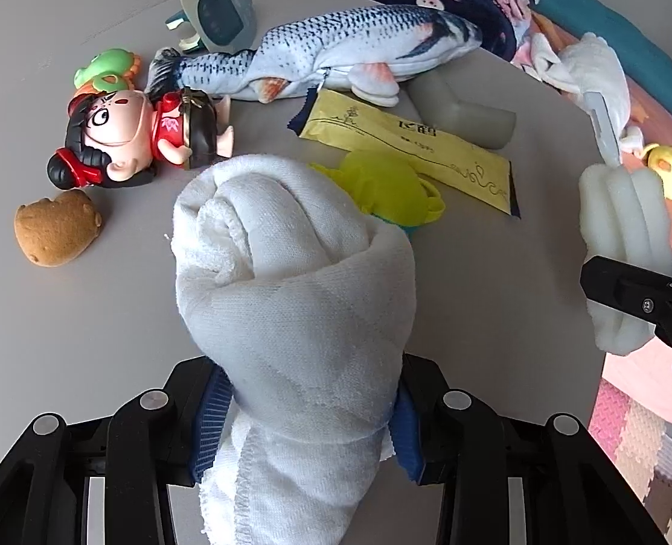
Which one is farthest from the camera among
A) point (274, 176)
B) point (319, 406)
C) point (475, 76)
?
point (475, 76)

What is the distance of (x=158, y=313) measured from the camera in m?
0.153

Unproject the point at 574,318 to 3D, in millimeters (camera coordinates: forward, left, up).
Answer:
(190, -144, -30)

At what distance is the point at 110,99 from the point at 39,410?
0.154m

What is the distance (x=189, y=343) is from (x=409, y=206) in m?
0.116

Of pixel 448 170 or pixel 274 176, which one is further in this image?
pixel 448 170

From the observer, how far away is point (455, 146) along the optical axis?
0.688 feet

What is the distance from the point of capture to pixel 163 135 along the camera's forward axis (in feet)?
0.524

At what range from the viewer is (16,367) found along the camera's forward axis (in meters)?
0.125

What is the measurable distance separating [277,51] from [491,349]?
0.210m

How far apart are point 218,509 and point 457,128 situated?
0.769 feet

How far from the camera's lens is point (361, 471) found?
0.087 m

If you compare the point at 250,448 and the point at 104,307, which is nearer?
the point at 250,448

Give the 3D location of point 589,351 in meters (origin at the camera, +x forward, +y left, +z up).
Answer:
(0.182, -0.152, -0.050)

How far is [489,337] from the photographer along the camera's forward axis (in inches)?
6.90

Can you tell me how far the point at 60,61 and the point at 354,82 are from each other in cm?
27.5

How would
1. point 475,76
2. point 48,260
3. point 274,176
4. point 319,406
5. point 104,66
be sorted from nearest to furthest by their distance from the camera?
point 319,406
point 274,176
point 48,260
point 104,66
point 475,76

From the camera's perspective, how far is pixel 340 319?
3.04 inches

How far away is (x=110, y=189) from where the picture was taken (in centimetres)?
17.8

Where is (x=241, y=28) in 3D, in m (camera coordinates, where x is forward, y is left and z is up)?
(0.247, 0.074, 0.197)

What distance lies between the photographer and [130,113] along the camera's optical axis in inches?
5.78
